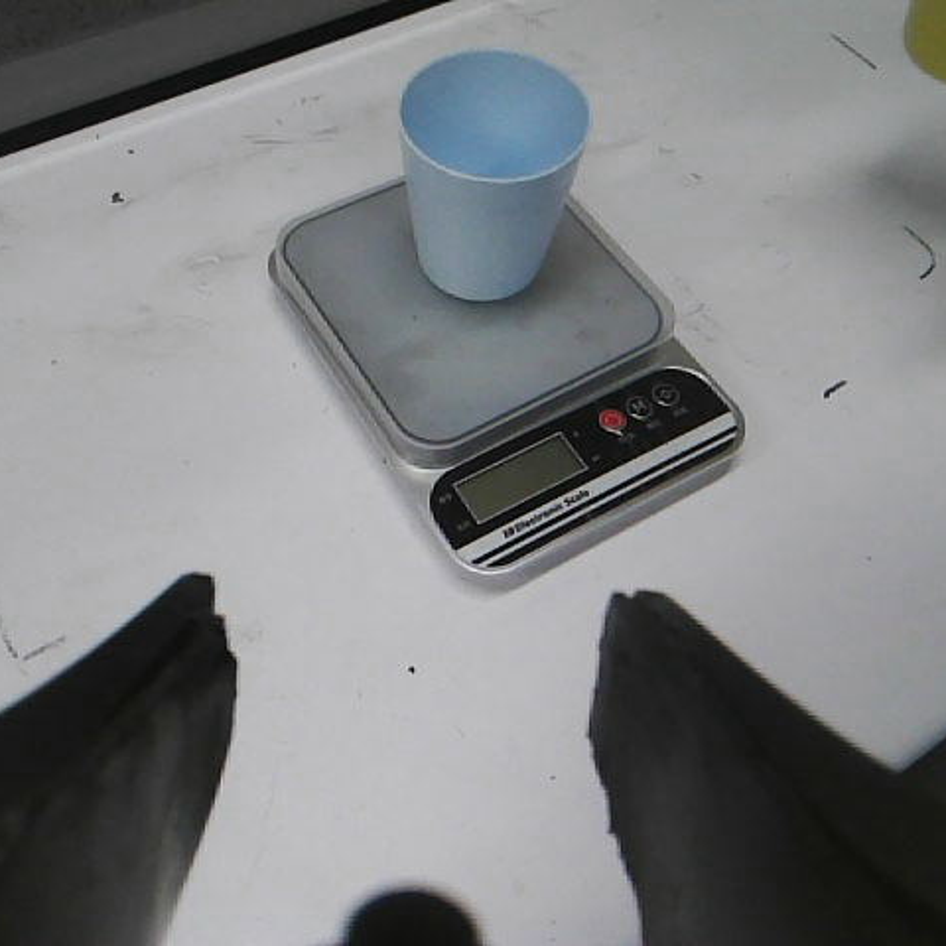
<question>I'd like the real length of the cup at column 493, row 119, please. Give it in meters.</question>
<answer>0.101 m</answer>
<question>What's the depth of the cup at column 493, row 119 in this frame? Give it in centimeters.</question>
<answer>41.2 cm</answer>
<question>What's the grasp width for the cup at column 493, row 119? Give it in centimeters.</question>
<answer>6.5 cm</answer>
